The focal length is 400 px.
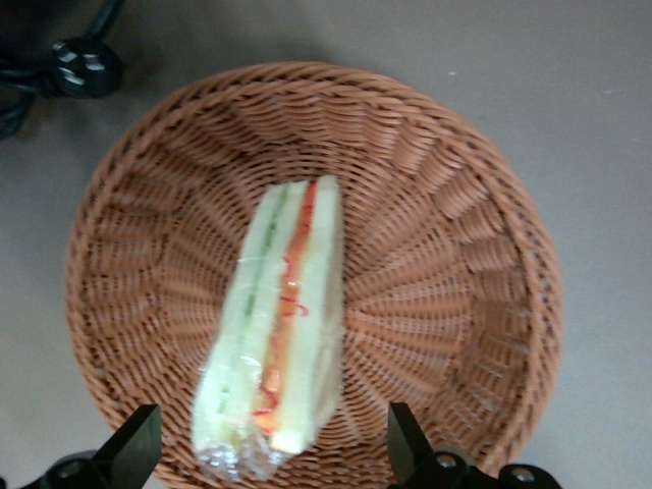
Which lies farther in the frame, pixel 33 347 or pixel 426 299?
pixel 33 347

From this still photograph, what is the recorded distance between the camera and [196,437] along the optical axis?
0.165 meters

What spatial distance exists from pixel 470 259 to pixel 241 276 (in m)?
0.138

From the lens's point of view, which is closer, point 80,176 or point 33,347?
point 80,176

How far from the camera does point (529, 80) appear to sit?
0.775ft

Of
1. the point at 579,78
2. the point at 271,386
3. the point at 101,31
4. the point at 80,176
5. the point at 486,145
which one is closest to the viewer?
the point at 271,386

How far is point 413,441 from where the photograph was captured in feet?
0.373

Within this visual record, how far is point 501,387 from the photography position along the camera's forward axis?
0.755ft

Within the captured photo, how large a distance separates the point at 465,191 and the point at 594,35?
4.77 inches

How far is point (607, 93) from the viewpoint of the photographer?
0.761ft

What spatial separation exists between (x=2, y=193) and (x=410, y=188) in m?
0.302

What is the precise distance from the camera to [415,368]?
26.5 centimetres

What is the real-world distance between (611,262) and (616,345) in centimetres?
5.7

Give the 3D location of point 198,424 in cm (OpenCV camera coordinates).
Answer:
(-5.5, 7.4, 16.7)

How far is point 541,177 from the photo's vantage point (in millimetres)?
246

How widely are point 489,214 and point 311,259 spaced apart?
0.324 ft

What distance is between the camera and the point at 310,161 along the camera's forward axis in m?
0.252

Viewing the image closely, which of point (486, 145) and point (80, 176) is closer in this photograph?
point (486, 145)

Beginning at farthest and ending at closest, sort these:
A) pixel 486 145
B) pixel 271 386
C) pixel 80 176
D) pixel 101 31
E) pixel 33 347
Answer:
pixel 33 347 > pixel 80 176 > pixel 101 31 > pixel 486 145 > pixel 271 386

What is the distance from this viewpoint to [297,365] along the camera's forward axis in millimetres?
174

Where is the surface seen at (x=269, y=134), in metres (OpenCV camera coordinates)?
(-0.036, -0.070, 0.243)

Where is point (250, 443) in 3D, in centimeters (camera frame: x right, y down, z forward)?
(-3.2, 7.9, 15.9)

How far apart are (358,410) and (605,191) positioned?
0.215 metres
